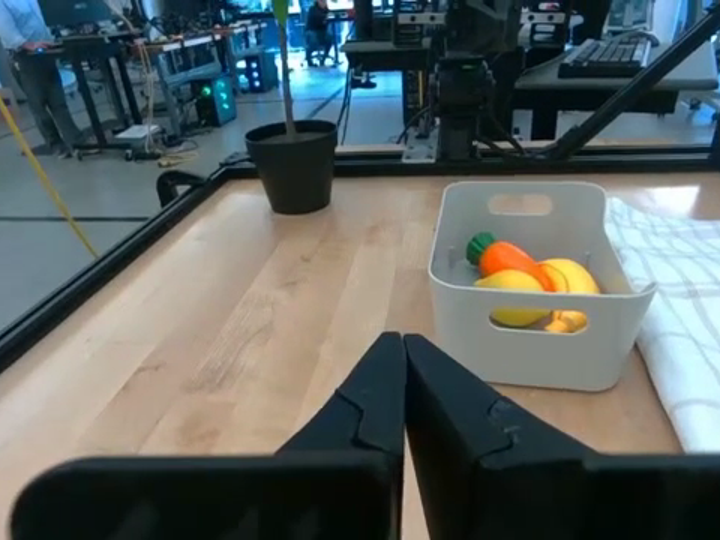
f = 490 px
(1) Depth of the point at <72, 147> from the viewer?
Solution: About 4.09 m.
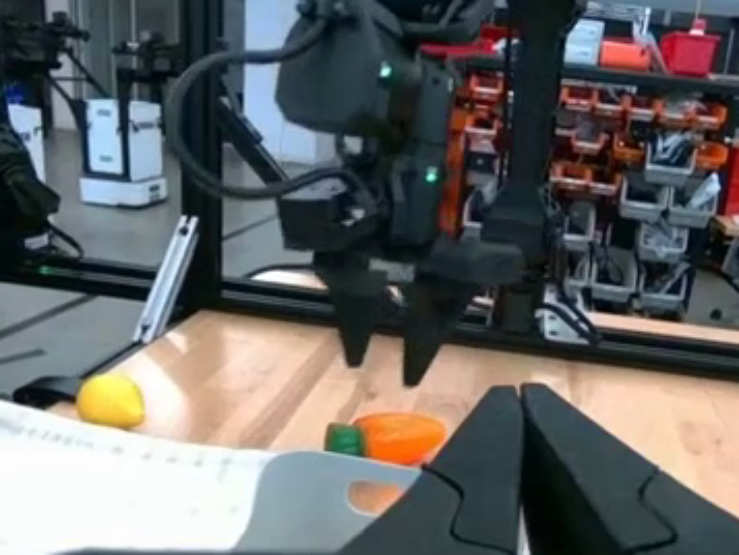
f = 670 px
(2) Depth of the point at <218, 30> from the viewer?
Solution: About 0.72 m.
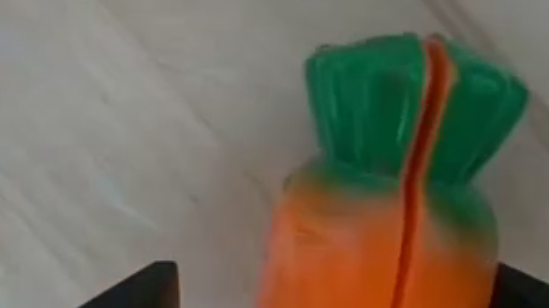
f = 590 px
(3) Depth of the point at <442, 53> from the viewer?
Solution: About 0.09 m.
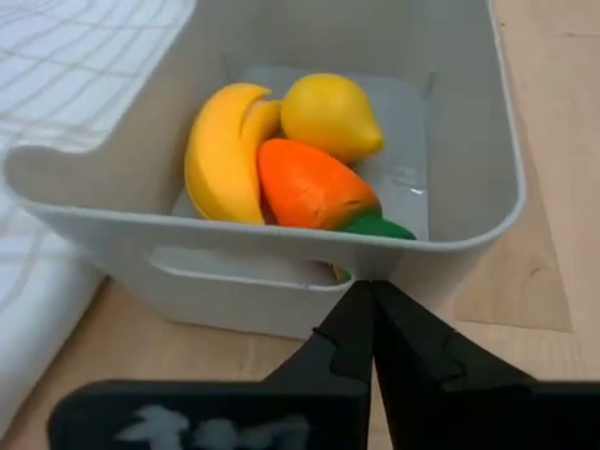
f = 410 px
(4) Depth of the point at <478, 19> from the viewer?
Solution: About 0.17 m.
